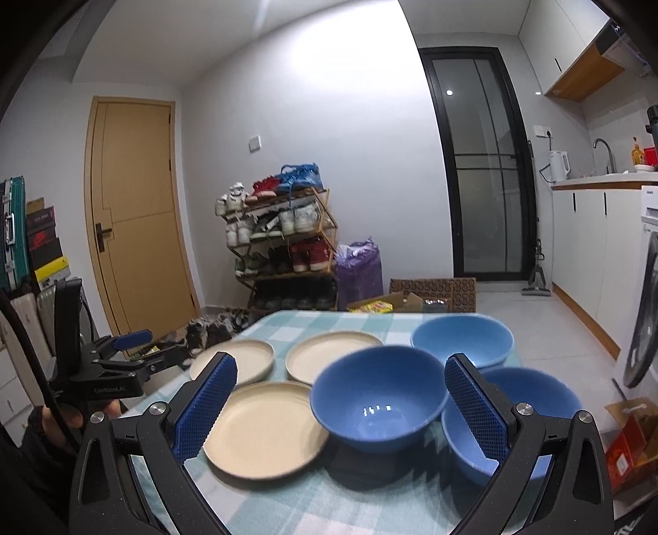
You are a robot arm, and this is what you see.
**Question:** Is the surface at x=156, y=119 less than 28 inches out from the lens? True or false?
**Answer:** false

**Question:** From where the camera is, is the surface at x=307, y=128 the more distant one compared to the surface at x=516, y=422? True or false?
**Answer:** true

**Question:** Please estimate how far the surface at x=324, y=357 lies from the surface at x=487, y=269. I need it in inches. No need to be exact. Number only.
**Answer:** 73

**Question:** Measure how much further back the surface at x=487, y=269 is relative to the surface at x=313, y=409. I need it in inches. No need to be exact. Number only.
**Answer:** 62

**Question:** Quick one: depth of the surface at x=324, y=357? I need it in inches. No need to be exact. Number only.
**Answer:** 20

